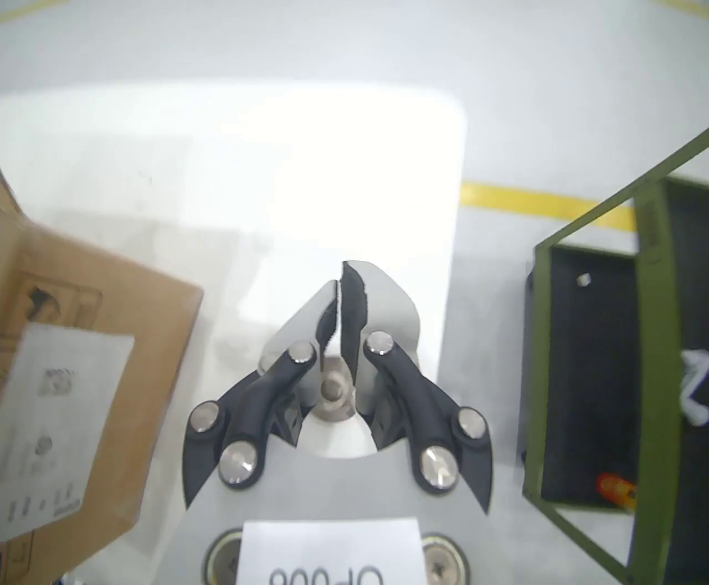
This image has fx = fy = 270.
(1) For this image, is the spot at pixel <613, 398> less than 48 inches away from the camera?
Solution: yes
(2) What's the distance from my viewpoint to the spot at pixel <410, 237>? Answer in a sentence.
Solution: The spot at pixel <410, 237> sits 259 millimetres from the camera.
